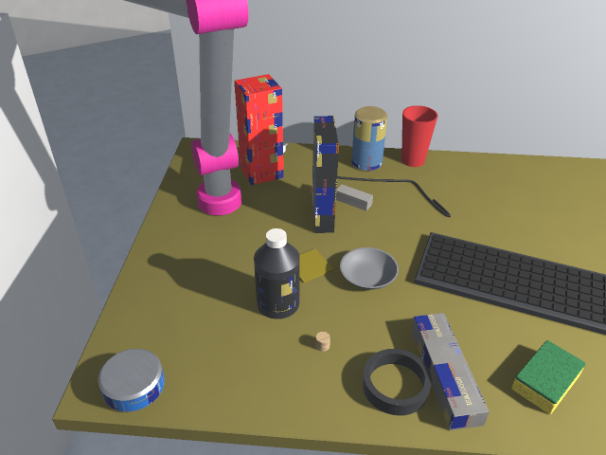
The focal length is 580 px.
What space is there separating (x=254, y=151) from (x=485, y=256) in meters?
0.48

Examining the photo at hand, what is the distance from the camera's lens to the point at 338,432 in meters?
0.77

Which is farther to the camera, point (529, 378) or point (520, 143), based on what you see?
point (520, 143)

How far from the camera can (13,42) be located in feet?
3.98

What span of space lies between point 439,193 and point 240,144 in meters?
0.41

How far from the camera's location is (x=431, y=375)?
31.74 inches

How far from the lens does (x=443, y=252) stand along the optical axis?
101.1cm

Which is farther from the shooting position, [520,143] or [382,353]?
[520,143]

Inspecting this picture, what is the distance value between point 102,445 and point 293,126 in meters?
1.01

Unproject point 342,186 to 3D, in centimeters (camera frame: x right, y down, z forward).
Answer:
(7.8, -8.1, 115.0)

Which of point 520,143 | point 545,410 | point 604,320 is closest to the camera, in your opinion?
point 545,410

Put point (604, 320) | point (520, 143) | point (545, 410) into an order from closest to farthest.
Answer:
1. point (545, 410)
2. point (604, 320)
3. point (520, 143)

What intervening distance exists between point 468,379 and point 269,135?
591 mm

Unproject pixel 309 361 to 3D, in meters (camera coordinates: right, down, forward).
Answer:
(0.009, 0.196, 0.852)

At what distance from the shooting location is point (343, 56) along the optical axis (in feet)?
4.06

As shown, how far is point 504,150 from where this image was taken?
135.1 cm

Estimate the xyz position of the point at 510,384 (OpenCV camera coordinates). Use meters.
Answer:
(0.295, 0.222, 0.825)

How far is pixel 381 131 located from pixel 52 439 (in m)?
1.13

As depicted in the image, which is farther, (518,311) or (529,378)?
(518,311)

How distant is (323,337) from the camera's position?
86.1 centimetres

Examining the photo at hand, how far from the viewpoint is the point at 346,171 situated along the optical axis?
123.0 cm

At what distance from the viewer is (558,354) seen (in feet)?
2.71

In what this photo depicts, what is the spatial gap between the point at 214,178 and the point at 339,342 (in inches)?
15.49
